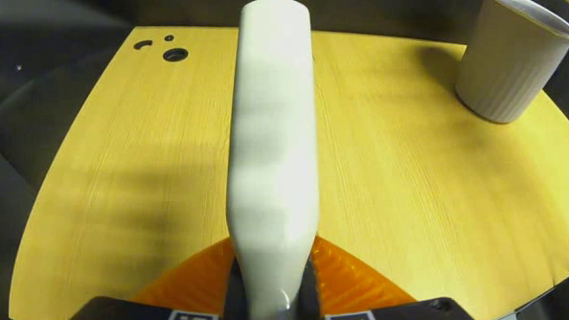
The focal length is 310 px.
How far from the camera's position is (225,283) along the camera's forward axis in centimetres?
10.8

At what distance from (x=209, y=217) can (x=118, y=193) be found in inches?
5.28

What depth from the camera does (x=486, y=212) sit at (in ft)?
1.317

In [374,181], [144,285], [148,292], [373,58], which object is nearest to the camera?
[148,292]

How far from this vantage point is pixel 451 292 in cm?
32.2

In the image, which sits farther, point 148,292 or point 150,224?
point 150,224

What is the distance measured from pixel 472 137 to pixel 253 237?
54.5 cm

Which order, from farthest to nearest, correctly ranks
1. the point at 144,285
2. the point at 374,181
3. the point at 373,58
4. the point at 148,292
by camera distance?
the point at 373,58
the point at 374,181
the point at 144,285
the point at 148,292

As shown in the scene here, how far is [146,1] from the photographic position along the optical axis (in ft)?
1.832

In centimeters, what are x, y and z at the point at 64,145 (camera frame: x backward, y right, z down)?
(-41.1, -35.8, -0.7)

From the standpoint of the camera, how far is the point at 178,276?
0.359 ft

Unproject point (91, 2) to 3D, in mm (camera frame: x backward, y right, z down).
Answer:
(-517, -455, -391)

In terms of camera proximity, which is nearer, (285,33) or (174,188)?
(285,33)

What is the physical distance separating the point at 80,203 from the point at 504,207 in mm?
636

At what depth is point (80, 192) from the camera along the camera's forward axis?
368 millimetres

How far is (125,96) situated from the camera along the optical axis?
49.9cm

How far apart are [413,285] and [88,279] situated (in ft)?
1.274

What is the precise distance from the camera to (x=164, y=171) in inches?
16.20

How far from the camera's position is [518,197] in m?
0.418

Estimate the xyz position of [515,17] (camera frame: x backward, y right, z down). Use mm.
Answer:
(-356, 404, -241)

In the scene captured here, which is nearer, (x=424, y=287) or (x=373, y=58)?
(x=424, y=287)

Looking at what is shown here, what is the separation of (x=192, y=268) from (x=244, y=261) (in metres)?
0.025

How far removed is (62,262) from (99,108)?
31.7 cm
